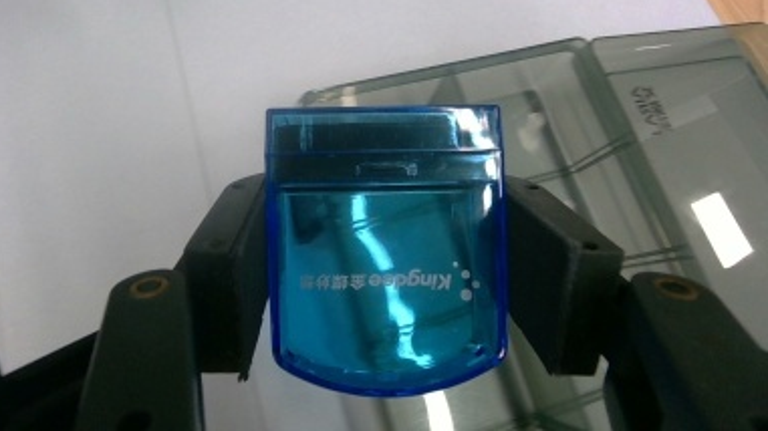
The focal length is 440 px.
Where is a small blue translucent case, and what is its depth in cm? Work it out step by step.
Location: (386, 234)
Endpoints: (386, 109), (386, 395)
Size in the image = 395 - 109 = 286 px
True size ≈ 5.1 cm
Distance from the camera = focal length * true size / size in the image = 440 * 5.1 / 286 = 7.8 cm
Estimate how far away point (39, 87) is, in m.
0.204
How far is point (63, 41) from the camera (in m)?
0.212
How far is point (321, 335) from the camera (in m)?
0.078
